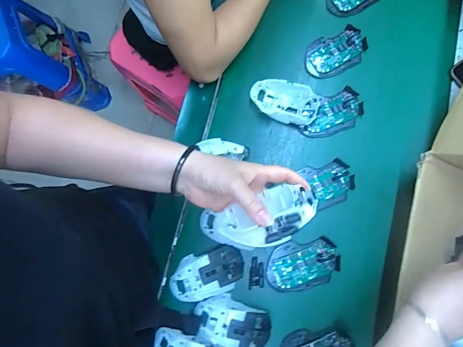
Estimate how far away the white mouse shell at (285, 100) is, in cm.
54.4
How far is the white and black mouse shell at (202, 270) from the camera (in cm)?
48.8
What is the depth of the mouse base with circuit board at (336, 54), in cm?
56.5
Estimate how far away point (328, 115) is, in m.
0.54
